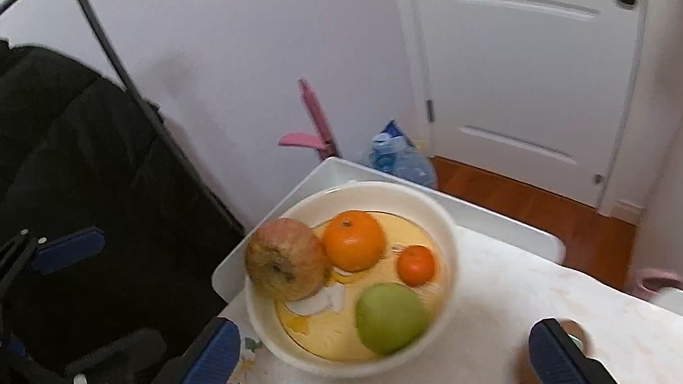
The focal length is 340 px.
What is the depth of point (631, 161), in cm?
92.3
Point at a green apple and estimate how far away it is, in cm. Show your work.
Position in the image: (392, 316)
Edge pixels: (358, 334), (418, 298)
Apparent span = √((418 − 358)² + (334 − 298)²) = 70 px
Real span ≈ 5.0 cm
Depth = focal length × real span / apparent span = 340 × 5.0 / 70 = 24.3 cm
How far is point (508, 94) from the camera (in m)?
1.07
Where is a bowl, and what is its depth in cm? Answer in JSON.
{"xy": [407, 203], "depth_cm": 33.3}
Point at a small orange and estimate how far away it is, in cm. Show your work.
Position in the image: (354, 235)
Edge pixels: (344, 211), (364, 270)
Apparent span = √((364 − 344)² + (270 − 211)²) = 62 px
Real span ≈ 5.4 cm
Depth = focal length × real span / apparent span = 340 × 5.4 / 62 = 29.6 cm
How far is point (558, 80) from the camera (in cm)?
91.2
